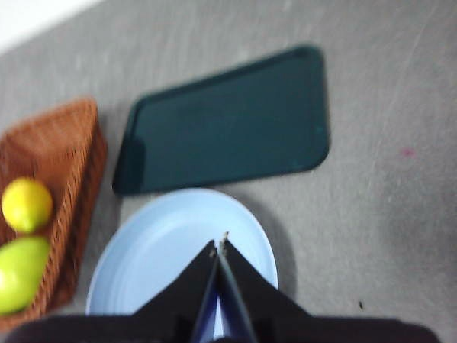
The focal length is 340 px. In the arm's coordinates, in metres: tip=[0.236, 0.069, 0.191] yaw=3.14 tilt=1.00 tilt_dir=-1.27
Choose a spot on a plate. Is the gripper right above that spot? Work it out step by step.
Plate: at (168, 253)
Where the gripper would land: (319, 338)
Error right in the image: about -0.144 m
Error up in the image: about 0.089 m
Image right, in the arm's axes = (cos(yaw), sin(yaw)) = (cos(3.14), sin(3.14)) = (-1.000, 0.002)
Image up, in the arm's axes = (-sin(yaw), cos(yaw)) = (-0.002, -1.000)
Move = error right * image right + error up * image up = -0.144 * (-1.000, 0.002) + 0.089 * (-0.002, -1.000) = (0.144, -0.089) m
Target = tip + move = (0.236, 0.069) + (0.144, -0.089) = (0.380, -0.020) m
Distance to move = sqrt(0.144^2 + (-0.089)^2) = 0.169 m
Lined up (within 0.02 m)? 0.169 >= 0.02, so no
